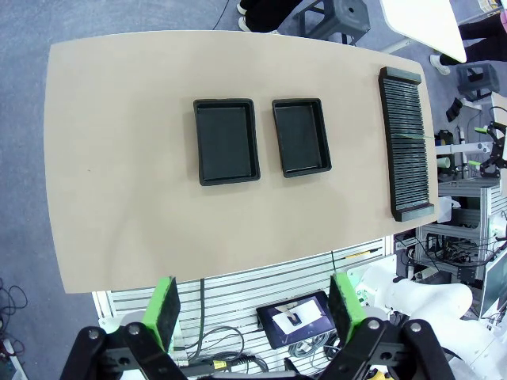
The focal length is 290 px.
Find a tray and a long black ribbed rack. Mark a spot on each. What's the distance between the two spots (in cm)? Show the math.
Tray: pixel (226, 122), depth ≈ 64.6 cm
Long black ribbed rack: pixel (398, 85), depth ≈ 79.5 cm
Difference in the image plane ≈ 56.6 cm
Depth difference = 79.5 - 64.6 = 14.9 cm
Distance = √(difference in the image plane² + depth difference²) = √(56.6² + 14.9²) = 58.5 cm
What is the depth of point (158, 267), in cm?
61.1
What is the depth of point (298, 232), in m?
0.72
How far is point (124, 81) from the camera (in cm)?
56.5
